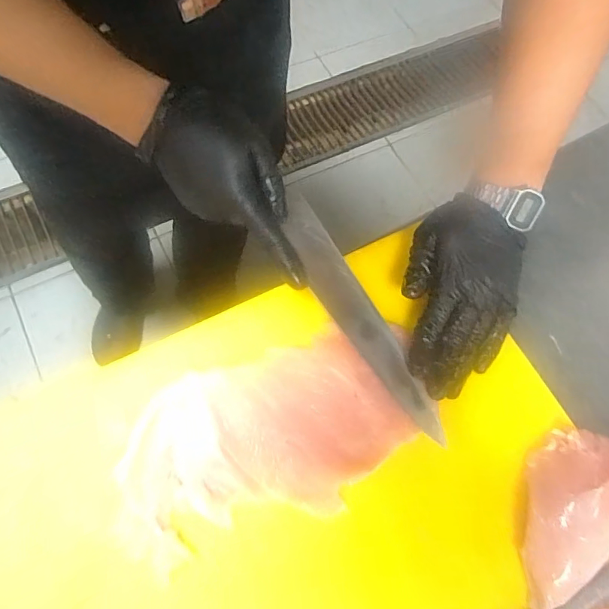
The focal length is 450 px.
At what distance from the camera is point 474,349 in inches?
14.31

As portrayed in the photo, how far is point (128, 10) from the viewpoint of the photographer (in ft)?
1.26

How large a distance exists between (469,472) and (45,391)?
42.21 inches

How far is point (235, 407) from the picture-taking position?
13.05 inches

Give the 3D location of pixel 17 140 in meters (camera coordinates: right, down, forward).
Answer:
(-0.401, -0.230, 0.630)

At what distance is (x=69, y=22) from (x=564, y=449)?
1.573ft

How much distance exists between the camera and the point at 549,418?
36.1cm

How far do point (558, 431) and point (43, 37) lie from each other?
47.8 cm

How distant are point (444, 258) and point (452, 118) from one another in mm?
1351

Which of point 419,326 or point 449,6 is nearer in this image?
point 419,326

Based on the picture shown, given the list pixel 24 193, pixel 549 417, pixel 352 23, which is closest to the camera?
pixel 549 417

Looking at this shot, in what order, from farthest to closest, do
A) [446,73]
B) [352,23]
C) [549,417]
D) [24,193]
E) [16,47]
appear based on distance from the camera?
[352,23] → [446,73] → [24,193] → [549,417] → [16,47]

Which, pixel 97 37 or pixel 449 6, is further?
pixel 449 6

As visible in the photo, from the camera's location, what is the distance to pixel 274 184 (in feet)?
1.20

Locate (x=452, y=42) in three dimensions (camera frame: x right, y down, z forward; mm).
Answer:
(511, -905, 1557)

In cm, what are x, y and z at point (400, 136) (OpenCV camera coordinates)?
(32.1, -56.2, 150.7)

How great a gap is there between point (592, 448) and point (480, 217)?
0.643 feet

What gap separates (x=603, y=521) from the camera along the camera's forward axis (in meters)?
0.30

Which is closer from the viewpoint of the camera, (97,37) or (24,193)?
(97,37)

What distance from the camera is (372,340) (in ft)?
1.20

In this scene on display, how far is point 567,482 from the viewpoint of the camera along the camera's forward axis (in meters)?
0.33

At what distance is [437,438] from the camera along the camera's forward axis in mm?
337

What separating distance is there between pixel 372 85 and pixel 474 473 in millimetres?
1515
